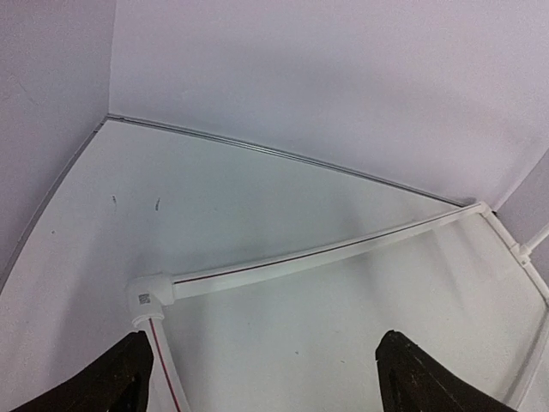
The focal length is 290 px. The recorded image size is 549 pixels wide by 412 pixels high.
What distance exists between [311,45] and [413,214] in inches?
15.69

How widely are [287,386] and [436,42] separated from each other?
613mm

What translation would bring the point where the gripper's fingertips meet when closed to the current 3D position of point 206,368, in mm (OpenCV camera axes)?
(-61, 114, 159)

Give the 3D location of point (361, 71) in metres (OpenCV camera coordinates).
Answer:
(0.178, -0.243, 0.495)

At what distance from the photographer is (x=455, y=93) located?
0.52 metres

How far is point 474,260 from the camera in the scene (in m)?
0.53

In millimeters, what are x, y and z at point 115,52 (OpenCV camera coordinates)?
(-279, -272, 441)

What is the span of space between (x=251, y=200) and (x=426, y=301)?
1.077ft

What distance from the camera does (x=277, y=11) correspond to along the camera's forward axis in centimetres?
41.8

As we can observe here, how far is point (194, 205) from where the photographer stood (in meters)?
0.41

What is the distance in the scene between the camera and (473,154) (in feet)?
2.08

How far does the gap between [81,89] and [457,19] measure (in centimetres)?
68.5

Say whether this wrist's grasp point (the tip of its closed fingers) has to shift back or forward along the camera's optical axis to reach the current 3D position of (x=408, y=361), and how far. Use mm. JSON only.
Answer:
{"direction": "back", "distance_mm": 22}

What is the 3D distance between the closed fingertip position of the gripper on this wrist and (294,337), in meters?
0.24

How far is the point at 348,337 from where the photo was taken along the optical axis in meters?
0.32

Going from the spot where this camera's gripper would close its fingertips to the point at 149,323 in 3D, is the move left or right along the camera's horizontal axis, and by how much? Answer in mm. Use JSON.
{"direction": "left", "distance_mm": 114}

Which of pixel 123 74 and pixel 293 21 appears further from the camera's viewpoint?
pixel 123 74

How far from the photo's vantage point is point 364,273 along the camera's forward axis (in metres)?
0.41

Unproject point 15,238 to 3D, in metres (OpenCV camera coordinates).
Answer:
(-0.311, 0.046, 0.266)

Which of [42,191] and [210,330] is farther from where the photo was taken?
[42,191]

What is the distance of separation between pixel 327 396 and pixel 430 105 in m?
0.58

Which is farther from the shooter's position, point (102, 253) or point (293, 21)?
point (293, 21)

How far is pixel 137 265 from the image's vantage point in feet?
1.02

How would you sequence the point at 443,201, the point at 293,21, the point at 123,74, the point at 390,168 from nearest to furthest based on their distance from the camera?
1. the point at 293,21
2. the point at 123,74
3. the point at 390,168
4. the point at 443,201

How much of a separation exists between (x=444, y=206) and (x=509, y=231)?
0.36m

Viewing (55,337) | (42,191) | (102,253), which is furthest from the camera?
(42,191)

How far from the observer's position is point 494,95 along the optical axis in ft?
1.68
